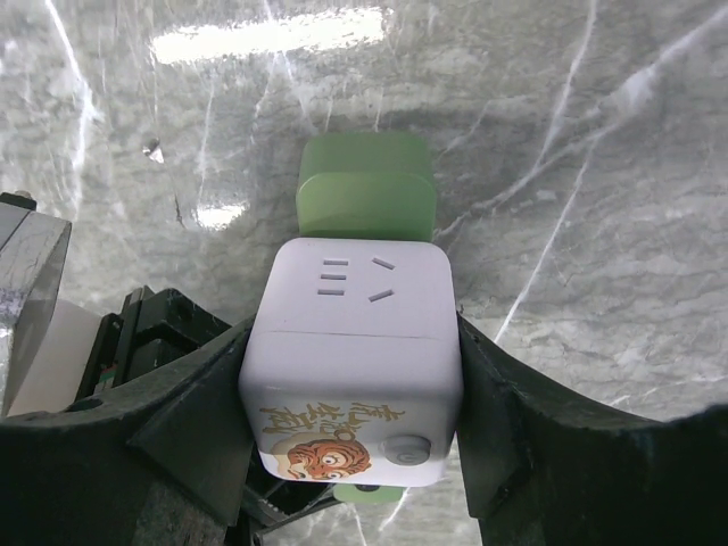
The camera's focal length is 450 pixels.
**Let me know the depth of pixel 278,333.
1: 3.4 centimeters
2: 11.9 centimeters
3: 1.8 centimeters
4: 6.4 centimeters**
2

**Pixel 617,394 nearer to the lens than pixel 387,91?
1: No
2: Yes**
1

**What's the distance to pixel 482,81 from the camera position?
1: 9.5 centimeters
2: 19.4 centimeters**
2

**Based on this photo, what's the distance between pixel 617,394 and pixel 509,378?
1: 20.8 centimeters
2: 13.0 centimeters**
1

